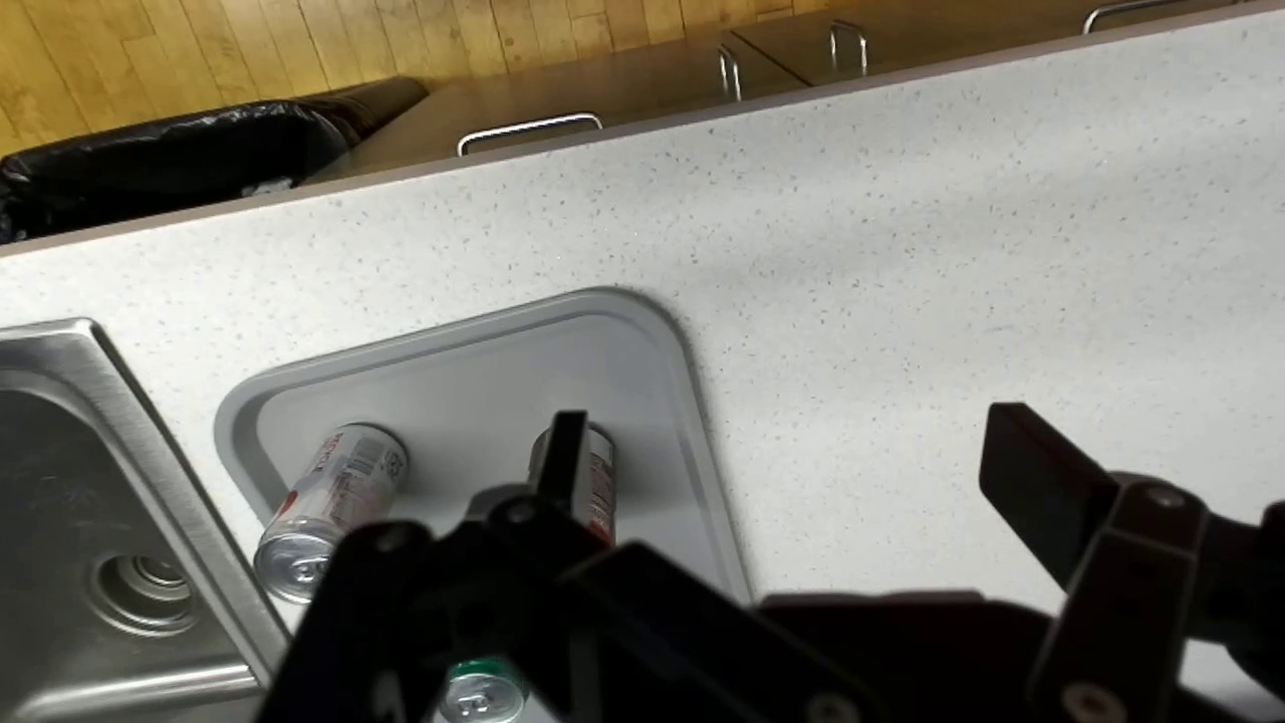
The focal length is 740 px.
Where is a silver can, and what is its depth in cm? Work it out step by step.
Location: (341, 493)
Edges: (274, 594), (386, 433)
Apparent size = sqrt((386 - 274)^2 + (594 - 433)^2) = 196 px
Actual size ≈ 11.3 cm
Distance from the camera = focal length * actual size / apparent size = 740 * 11.3 / 196 = 42.7 cm
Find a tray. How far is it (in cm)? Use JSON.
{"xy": [462, 385], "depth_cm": 46.5}
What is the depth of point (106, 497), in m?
0.50
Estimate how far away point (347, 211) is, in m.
0.41
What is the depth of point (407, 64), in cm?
112.0
